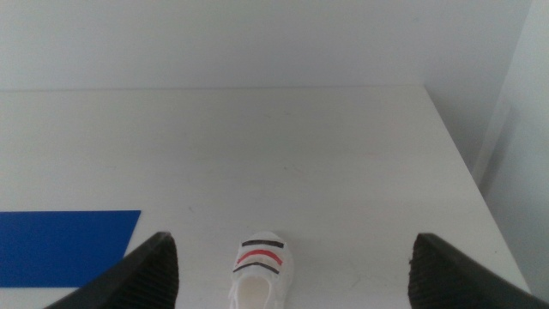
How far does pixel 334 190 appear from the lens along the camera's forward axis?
0.468 metres

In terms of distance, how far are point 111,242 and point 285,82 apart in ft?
1.262

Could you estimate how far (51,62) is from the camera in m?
0.653

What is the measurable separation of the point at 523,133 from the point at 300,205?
40.4 cm

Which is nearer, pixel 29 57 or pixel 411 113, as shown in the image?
pixel 411 113

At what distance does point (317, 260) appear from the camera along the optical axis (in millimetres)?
390

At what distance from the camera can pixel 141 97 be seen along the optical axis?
65.0 centimetres

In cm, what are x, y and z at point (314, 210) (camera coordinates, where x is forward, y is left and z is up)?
(44.4, -4.5, -6.5)

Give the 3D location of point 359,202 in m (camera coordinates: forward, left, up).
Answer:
(0.453, -0.099, -0.057)

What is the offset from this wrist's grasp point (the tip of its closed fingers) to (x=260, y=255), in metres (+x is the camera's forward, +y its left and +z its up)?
(0.227, 0.019, -0.059)

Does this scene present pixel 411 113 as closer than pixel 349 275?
No

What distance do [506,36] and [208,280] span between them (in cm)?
57.8

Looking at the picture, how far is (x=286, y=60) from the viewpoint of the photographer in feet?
2.108

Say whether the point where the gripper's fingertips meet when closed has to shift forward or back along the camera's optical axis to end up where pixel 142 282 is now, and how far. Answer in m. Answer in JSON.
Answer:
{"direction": "back", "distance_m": 0.030}

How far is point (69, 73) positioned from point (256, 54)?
1.049 ft

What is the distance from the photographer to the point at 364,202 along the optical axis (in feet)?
1.486

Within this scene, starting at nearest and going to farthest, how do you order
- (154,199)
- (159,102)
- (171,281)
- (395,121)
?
(171,281) → (154,199) → (395,121) → (159,102)

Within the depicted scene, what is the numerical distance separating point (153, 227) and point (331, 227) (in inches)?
7.70

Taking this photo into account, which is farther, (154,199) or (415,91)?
(415,91)

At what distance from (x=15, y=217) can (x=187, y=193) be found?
0.192 m

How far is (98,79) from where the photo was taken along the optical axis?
26.33 inches

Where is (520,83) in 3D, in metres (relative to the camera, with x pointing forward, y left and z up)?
(0.616, -0.388, 0.111)

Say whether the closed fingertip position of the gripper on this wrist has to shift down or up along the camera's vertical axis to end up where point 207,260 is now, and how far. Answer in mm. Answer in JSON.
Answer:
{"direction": "down", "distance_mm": 76}

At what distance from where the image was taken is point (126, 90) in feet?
2.196

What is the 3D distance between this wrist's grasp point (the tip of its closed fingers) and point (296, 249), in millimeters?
291

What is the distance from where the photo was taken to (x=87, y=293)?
79mm

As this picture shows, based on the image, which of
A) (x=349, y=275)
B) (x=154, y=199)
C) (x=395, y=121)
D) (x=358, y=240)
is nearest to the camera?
(x=349, y=275)
